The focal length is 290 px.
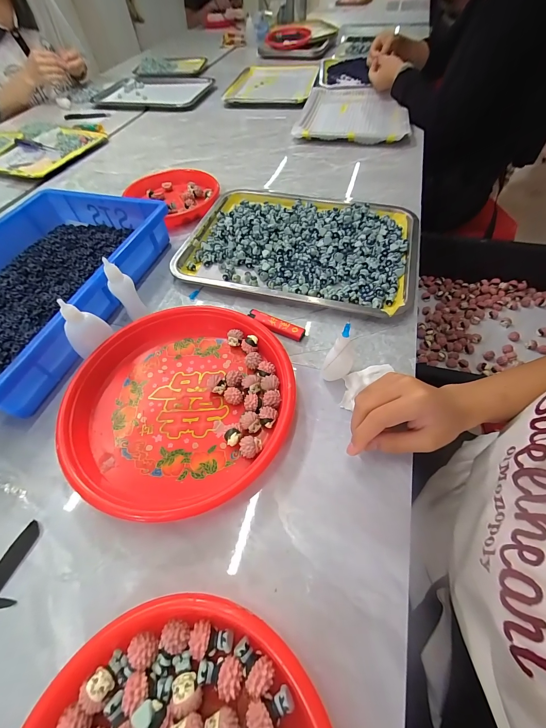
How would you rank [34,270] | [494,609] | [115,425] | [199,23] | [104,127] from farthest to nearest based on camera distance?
[199,23] > [104,127] > [34,270] > [115,425] > [494,609]

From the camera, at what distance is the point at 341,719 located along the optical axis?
0.189m

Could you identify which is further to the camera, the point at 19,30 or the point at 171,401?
the point at 19,30

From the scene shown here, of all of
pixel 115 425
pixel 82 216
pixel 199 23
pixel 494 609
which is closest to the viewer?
pixel 494 609

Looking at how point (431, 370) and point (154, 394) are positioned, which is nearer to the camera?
point (154, 394)

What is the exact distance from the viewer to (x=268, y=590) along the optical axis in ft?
0.744

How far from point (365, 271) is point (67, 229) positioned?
1.656ft

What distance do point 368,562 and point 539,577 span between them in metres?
0.108

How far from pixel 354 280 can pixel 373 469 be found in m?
0.256

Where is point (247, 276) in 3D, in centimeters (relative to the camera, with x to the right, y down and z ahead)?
(-3.7, -12.9, 42.2)

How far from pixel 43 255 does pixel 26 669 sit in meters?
0.495

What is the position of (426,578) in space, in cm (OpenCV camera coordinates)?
(16.6, 23.3, 31.2)

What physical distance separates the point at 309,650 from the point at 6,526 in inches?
10.93

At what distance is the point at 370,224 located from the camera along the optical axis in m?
0.467

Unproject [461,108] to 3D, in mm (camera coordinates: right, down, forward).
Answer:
(451, -613, 688)

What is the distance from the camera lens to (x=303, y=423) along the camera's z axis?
303 millimetres

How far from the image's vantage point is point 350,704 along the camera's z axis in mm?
193

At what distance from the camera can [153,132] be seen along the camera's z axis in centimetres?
79.8

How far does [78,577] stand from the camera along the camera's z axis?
237 millimetres

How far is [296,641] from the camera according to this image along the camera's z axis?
210 mm

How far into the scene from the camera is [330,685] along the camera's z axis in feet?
0.650

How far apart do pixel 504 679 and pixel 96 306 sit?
0.528 m

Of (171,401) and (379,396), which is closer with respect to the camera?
(379,396)
